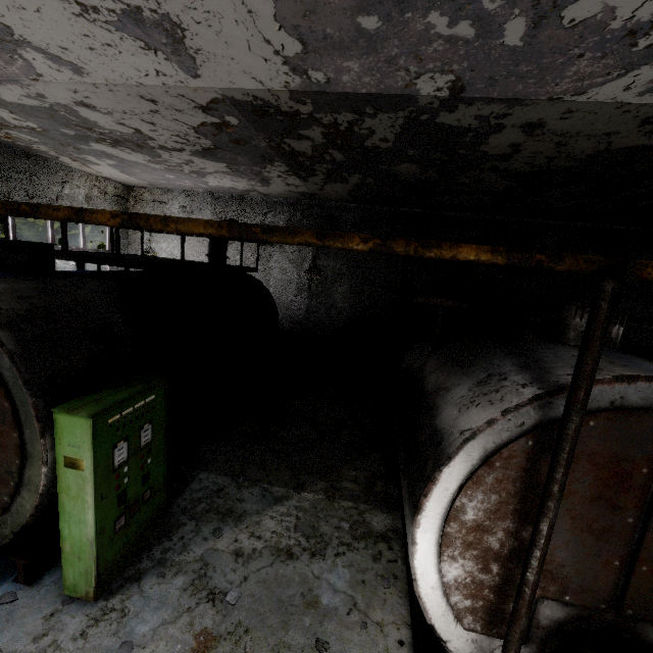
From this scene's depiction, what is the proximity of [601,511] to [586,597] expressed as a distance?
873 millimetres

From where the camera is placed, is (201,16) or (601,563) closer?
(601,563)

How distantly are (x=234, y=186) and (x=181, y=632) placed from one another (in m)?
12.9

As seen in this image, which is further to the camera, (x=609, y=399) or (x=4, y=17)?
(x=4, y=17)

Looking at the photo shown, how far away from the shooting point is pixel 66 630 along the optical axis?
367 centimetres

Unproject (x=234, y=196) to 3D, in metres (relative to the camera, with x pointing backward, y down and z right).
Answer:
(-14.51, -5.78, -4.10)

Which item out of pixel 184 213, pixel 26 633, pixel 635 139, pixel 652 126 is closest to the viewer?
pixel 26 633

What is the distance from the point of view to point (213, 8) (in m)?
3.55

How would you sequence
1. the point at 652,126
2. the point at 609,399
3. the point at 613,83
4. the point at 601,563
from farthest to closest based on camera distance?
1. the point at 652,126
2. the point at 613,83
3. the point at 601,563
4. the point at 609,399

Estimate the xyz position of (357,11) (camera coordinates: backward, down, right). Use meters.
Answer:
(-3.38, -3.26, 0.32)

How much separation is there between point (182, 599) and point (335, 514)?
2.59 meters

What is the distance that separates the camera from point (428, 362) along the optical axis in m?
5.20

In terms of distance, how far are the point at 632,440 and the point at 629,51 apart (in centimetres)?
407

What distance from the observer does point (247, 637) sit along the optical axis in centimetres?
379

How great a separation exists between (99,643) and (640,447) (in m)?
5.70

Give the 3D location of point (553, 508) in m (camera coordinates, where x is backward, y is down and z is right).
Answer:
(-2.36, 1.32, 1.64)

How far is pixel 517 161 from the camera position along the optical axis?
7039 mm

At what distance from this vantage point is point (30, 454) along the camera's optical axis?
371 cm

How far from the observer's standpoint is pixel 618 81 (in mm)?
4031

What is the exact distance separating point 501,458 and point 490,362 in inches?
49.3

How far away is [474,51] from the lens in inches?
149

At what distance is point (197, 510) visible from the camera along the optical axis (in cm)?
555

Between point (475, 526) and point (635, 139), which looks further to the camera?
point (635, 139)
